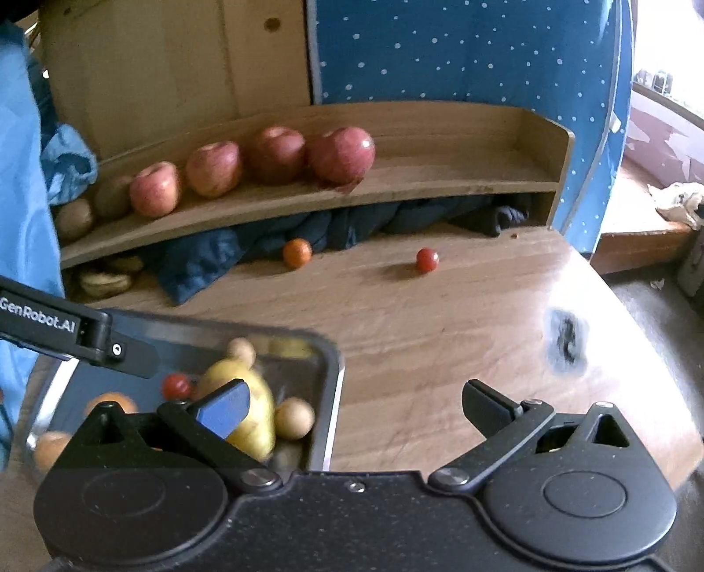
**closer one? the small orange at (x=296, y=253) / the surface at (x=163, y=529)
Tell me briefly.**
The surface at (x=163, y=529) sits closer.

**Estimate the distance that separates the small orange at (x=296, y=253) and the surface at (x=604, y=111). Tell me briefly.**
It's about 0.484 m.

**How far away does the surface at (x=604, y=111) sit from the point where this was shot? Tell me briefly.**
The camera is 0.317 m from the surface at (x=604, y=111).

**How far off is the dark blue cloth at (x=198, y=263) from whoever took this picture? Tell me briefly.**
Roughly 0.324 m.

